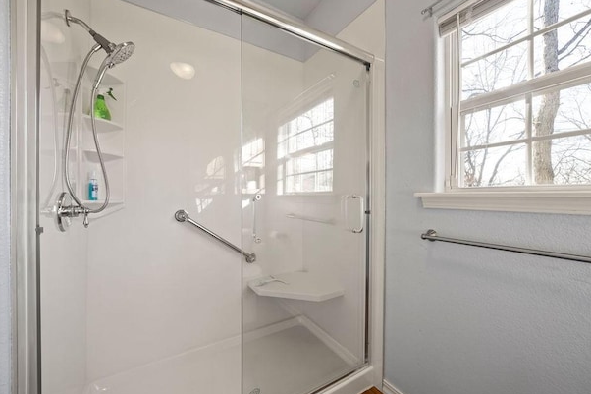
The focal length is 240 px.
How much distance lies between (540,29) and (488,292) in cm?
100

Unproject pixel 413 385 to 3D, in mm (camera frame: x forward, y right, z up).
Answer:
(1215, 613, -973)

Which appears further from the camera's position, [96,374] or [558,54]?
[96,374]

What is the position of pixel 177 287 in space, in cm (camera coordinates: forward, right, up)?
(171, -82, -63)

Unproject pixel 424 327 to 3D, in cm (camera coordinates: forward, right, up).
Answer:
(117, 64, -65)

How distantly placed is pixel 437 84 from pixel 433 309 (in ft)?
3.50

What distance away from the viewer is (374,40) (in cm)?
148

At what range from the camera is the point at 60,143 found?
969 millimetres

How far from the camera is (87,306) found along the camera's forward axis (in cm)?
144

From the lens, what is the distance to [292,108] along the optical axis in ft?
4.46

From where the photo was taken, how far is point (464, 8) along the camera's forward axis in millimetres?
1017

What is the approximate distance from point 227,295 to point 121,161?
1171 mm

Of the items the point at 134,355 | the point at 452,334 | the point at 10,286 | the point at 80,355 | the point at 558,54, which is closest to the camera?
the point at 10,286

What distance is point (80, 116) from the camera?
1223mm

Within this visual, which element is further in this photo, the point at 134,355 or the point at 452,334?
the point at 134,355

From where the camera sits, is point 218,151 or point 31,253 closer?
point 31,253

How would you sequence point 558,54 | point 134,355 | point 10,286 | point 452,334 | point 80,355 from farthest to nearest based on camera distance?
point 134,355, point 80,355, point 452,334, point 558,54, point 10,286

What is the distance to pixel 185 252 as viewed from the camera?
5.70 feet

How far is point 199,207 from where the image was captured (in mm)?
1784

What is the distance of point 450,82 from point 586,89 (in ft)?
1.52

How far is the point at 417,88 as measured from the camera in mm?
1217

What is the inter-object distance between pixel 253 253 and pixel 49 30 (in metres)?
1.13

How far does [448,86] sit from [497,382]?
1267mm
